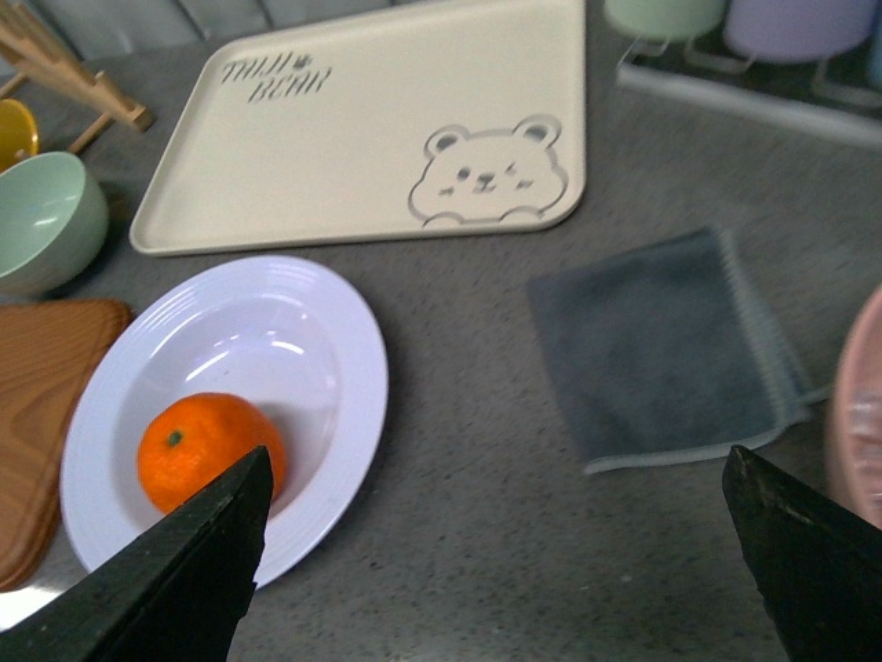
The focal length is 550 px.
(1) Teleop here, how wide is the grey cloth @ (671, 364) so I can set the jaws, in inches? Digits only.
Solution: 4.8
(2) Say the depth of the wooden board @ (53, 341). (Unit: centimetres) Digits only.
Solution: 43.3
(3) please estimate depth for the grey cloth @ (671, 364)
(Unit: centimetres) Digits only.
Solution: 29.5
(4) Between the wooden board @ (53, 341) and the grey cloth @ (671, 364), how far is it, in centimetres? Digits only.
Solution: 45.5
